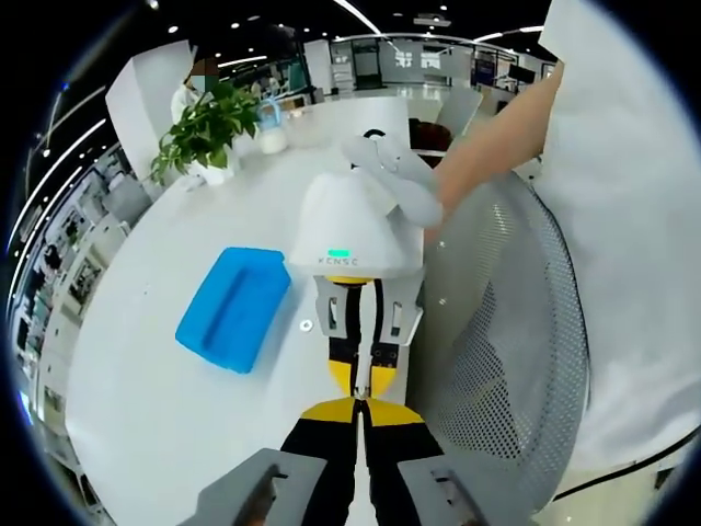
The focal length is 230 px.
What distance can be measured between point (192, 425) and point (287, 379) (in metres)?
0.177

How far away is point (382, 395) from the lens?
0.759ft

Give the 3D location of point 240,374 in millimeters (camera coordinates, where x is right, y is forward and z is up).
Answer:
(-162, 258, -117)

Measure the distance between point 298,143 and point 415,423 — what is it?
88.4 cm

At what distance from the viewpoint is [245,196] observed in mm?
517

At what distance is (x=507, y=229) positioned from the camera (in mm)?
215

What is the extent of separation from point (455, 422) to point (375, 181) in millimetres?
223

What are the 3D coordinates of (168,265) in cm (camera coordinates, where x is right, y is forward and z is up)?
(-47.5, 41.2, 4.8)

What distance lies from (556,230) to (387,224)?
18.3 cm

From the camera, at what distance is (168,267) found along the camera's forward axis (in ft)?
1.336

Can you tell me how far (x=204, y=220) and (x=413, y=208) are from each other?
615mm

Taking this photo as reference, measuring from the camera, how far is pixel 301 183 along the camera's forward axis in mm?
508

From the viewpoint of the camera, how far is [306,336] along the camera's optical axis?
282 millimetres

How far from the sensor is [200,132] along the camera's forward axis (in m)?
0.404

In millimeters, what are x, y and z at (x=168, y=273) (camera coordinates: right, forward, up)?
(-455, 396, 28)

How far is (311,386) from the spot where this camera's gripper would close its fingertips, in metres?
0.156

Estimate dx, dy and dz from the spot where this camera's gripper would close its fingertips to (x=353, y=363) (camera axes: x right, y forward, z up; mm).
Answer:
(-12, 74, -8)

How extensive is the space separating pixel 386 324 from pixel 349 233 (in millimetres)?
95

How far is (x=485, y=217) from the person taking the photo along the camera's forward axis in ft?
0.811

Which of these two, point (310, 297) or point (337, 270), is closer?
point (337, 270)

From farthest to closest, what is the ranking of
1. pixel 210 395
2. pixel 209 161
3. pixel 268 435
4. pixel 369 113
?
pixel 369 113 → pixel 209 161 → pixel 210 395 → pixel 268 435

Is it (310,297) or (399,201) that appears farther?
(310,297)

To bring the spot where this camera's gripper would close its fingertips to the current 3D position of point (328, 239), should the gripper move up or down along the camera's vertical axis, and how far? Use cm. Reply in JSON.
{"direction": "up", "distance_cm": 7.9}

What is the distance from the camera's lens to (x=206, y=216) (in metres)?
0.500

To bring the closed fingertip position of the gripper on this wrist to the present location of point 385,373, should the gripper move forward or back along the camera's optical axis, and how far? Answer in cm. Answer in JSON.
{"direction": "forward", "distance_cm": 6.7}

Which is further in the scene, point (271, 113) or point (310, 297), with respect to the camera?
point (271, 113)

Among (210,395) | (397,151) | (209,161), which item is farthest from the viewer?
(209,161)
